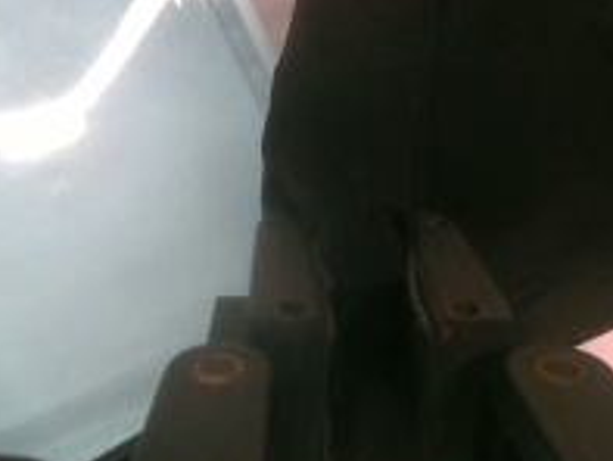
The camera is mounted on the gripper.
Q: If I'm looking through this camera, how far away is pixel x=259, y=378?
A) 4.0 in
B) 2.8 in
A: B
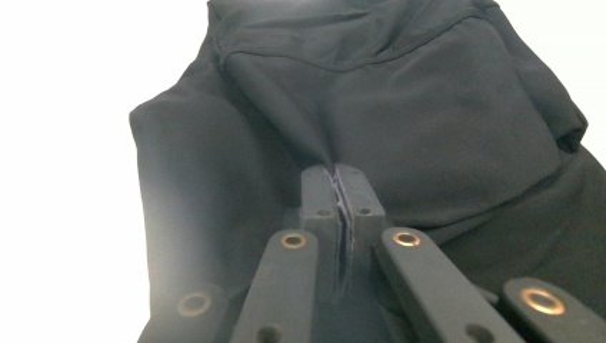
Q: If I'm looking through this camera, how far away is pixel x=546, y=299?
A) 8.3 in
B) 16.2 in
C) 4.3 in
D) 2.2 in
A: D
